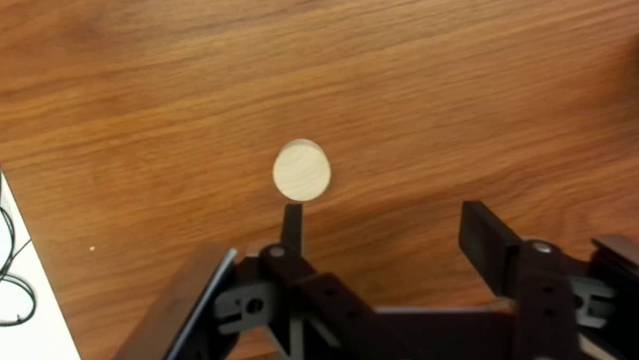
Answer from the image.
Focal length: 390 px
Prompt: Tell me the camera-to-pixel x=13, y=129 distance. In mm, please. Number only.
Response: 216

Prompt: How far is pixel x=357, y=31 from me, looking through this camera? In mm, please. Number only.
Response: 210

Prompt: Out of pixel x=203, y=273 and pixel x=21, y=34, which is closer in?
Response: pixel x=203, y=273

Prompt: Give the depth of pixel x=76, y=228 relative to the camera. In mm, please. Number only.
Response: 228

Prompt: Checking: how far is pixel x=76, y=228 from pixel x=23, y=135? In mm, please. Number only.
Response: 59

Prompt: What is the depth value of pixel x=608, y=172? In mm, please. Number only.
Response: 228

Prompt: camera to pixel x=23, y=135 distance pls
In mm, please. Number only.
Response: 216

